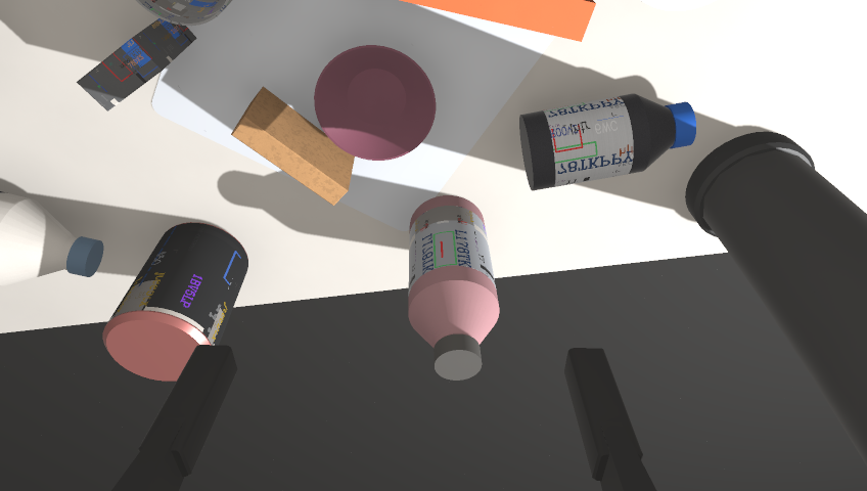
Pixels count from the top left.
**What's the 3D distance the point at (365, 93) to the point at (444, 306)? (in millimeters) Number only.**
157

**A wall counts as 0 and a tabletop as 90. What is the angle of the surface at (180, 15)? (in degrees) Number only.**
2

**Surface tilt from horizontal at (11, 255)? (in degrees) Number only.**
39

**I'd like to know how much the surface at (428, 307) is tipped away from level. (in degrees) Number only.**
57

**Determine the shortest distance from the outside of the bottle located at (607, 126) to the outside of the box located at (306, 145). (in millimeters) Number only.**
126

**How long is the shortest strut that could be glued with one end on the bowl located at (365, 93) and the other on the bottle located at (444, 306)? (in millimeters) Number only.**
55

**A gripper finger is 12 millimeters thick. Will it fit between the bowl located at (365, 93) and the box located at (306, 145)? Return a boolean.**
false

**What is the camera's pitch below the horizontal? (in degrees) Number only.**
52

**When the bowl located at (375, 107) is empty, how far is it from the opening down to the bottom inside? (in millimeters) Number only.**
16

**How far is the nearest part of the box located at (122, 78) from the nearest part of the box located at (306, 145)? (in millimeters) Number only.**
49

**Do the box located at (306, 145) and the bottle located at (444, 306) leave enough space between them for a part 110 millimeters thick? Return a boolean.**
false

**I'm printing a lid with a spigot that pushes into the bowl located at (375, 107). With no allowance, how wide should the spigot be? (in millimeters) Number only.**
79

